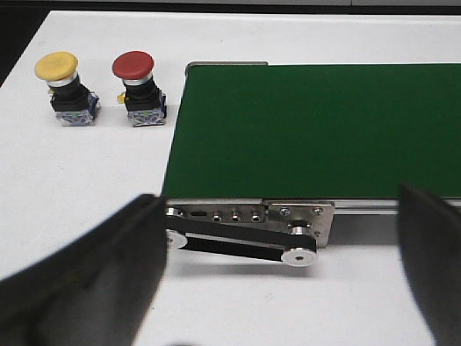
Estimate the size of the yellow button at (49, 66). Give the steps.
Actual span: about 3.7 cm
Edge pixels: (35, 66), (76, 66)
Span in the image = 76 - 35 = 41 px
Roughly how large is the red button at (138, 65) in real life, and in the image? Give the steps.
Actual span: about 3.7 cm
Edge pixels: (112, 65), (153, 65)
Span in the image = 153 - 112 = 41 px
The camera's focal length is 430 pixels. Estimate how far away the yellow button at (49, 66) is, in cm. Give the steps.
Distance = focal length * actual span / span in the image = 430 * 3.7 / 41 = 38.8 cm
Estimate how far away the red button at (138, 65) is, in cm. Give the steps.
Distance = focal length * actual span / span in the image = 430 * 3.7 / 41 = 38.8 cm
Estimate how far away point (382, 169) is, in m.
0.338
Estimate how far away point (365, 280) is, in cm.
35.0
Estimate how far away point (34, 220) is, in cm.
38.5
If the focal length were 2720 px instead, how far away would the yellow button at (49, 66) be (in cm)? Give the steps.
Distance = focal length * actual span / span in the image = 2720 * 3.7 / 41 = 245.5 cm
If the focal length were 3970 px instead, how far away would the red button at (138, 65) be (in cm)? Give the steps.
Distance = focal length * actual span / span in the image = 3970 * 3.7 / 41 = 358.3 cm
